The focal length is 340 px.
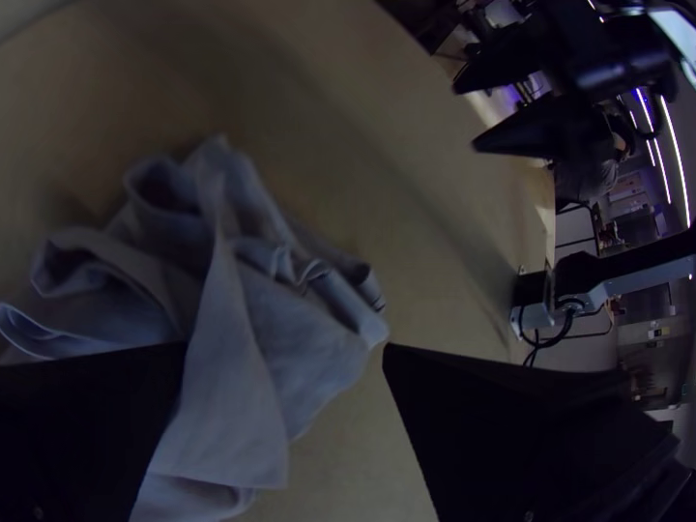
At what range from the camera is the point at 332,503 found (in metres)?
0.230

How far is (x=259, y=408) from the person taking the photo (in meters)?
0.128

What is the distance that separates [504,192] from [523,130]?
384 mm

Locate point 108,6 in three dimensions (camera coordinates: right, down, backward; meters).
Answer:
(-0.212, -0.254, -0.186)

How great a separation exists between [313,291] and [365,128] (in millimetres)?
210

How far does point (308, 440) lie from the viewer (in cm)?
23.0

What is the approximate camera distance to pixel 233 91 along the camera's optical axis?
0.252m

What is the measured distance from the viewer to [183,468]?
103 millimetres

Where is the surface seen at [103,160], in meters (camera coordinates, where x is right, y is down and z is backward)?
(-0.163, -0.071, -0.177)

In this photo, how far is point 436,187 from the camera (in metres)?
0.395

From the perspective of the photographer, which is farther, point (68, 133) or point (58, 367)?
point (68, 133)

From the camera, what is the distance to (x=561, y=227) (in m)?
2.295

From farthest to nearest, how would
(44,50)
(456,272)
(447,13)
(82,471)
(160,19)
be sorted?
(447,13), (456,272), (160,19), (44,50), (82,471)

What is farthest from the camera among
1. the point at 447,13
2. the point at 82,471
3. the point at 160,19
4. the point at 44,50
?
the point at 447,13

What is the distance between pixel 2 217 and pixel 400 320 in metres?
0.336

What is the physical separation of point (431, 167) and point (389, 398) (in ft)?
0.895

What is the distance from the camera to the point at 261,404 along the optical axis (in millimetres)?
128

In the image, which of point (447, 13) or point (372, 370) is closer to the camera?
point (372, 370)

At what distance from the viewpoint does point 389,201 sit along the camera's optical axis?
1.097ft

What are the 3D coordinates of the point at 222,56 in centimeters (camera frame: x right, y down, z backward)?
(-10.7, -19.3, -25.3)

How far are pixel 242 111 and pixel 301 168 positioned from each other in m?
0.071

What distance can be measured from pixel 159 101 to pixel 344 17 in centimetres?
32.3
